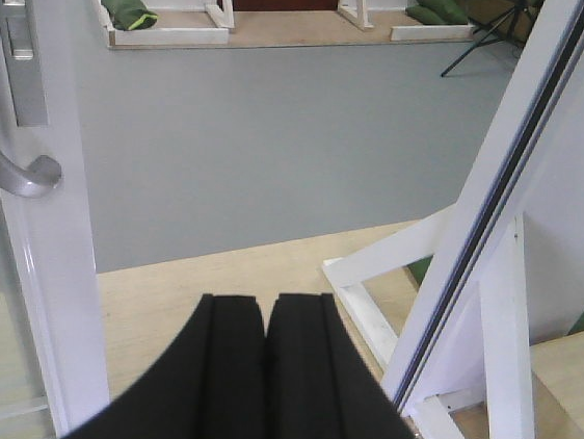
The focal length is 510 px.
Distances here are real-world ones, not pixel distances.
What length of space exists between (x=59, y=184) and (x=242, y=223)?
1.16 metres

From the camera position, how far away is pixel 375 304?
1466mm

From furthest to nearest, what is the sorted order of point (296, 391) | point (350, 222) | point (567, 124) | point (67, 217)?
1. point (350, 222)
2. point (567, 124)
3. point (67, 217)
4. point (296, 391)

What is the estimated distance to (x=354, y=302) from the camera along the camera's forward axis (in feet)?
4.63

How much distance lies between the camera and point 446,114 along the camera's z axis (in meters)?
2.51

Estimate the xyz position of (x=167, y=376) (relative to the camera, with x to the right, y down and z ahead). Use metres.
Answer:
(-0.021, 0.026, 0.085)

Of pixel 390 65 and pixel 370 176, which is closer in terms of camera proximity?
pixel 370 176

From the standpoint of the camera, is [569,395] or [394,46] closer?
[569,395]

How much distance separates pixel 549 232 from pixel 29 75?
837 millimetres

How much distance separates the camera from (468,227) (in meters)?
0.88

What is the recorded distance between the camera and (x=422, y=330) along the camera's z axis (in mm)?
1042

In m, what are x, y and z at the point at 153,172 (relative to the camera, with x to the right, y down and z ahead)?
(-0.493, -0.168, 1.795)

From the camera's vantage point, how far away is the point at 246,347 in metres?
0.10

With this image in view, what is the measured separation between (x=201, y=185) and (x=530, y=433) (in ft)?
4.02

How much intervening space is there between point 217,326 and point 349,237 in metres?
1.57

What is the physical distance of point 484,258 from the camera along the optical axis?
891 mm

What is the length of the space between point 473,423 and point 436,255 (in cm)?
42.4

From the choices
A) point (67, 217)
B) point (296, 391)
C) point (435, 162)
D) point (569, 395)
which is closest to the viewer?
point (296, 391)

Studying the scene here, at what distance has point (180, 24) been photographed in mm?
2907

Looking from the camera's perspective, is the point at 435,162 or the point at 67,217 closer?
the point at 67,217

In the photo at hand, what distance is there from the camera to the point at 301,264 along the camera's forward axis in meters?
1.52

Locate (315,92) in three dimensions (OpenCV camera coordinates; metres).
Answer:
(0.114, -0.628, 2.505)

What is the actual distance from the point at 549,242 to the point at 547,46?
382 millimetres
